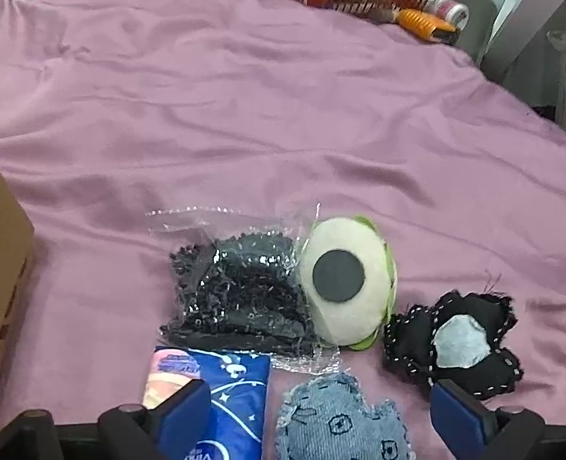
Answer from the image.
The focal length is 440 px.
Question: Locate a pink sheet and estimate the distance from the camera (m). It may not be in the frame, in which case answer "unknown".
Answer: (268, 113), 0.301 m

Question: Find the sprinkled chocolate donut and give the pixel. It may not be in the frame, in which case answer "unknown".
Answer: unknown

Question: Find the denim plush. Give the pixel, then the depth in m. It may not be in the frame, in which case answer "unknown".
Answer: (345, 443), 0.153 m

Question: Tell me the distance between the camera and point (258, 192). Tell me briefly.
Answer: The camera is separated from point (258, 192) by 0.248 m.

